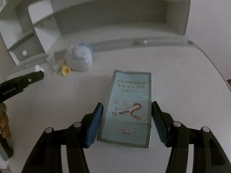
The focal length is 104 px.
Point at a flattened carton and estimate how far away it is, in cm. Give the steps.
Pixel: (127, 108)
Edges: (104, 106), (151, 110)
Size in pixels = sqrt((151 - 104)^2 + (110 - 106)^2) = 47 px
True size ≈ 5.4 cm
Depth = focal length * true size / size in pixels = 104 * 5.4 / 47 = 11.9 cm
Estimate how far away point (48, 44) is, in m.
0.317
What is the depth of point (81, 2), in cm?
30.0
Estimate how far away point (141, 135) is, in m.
0.094
